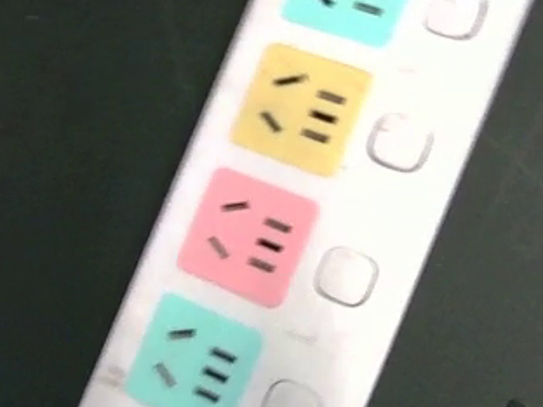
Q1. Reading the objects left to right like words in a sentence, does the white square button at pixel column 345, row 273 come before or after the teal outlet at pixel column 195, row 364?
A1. After

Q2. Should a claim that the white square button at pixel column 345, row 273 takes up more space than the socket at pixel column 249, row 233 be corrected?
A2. Yes

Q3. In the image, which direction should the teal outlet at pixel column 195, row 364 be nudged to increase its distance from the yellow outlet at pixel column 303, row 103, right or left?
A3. Left

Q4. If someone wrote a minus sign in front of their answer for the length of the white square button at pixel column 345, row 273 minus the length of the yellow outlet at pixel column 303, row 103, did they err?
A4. No

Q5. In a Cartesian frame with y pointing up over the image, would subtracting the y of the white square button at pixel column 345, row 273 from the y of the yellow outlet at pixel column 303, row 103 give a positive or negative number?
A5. Positive

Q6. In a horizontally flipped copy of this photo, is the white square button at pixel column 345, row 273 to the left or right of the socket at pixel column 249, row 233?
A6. Left

